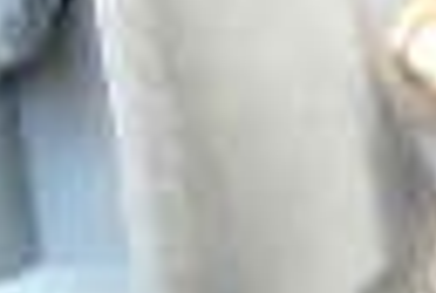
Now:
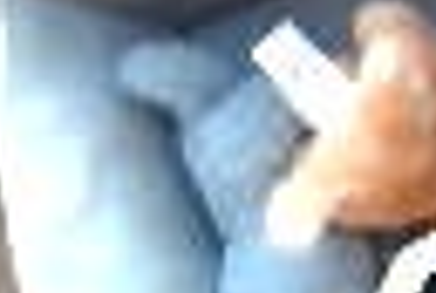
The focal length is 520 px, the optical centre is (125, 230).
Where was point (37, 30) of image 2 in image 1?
out of view
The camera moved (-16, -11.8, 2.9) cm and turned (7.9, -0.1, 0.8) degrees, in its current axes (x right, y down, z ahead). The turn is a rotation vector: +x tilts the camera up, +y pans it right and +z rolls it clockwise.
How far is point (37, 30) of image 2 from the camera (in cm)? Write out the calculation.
In image 1: out of view, so can't triangulate
Estimated depth ≈ 22.5 cm
